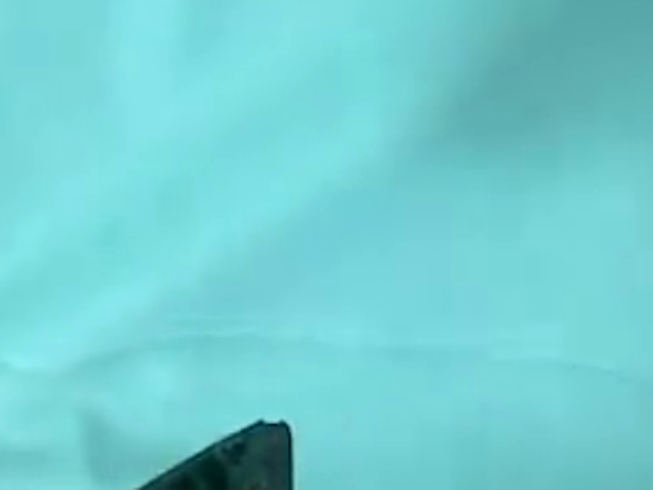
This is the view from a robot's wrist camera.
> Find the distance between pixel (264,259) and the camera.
roughly 18.4 centimetres
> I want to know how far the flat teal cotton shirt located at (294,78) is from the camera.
roughly 16.9 centimetres
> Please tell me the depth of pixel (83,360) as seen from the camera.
roughly 19.5 centimetres
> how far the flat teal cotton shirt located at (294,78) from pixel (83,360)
roughly 6.8 centimetres
